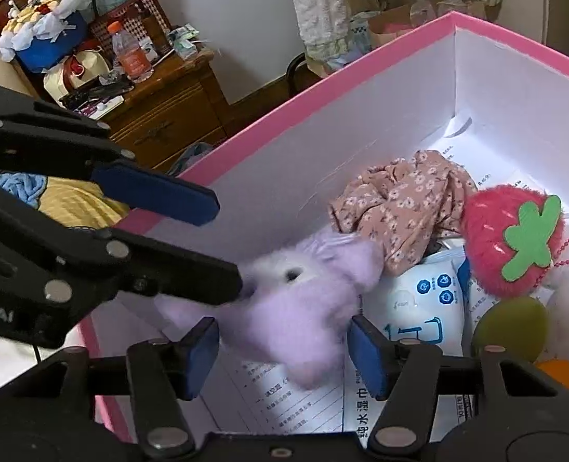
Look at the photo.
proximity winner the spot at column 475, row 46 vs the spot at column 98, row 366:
the spot at column 98, row 366
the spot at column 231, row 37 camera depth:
1247 millimetres
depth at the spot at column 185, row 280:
121 millimetres
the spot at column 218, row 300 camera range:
131 millimetres
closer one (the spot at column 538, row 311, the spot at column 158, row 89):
the spot at column 538, row 311
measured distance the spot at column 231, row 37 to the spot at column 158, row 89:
513 millimetres
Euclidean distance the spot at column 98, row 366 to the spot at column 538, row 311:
187 millimetres
